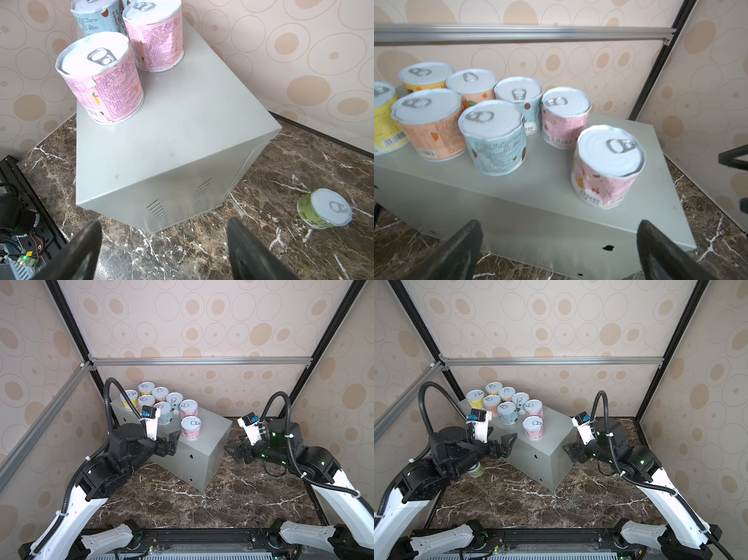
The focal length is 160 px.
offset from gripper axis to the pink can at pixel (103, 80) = 2.1 inches to the left; 2.5 inches up
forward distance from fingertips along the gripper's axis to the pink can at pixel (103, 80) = 3.5 inches
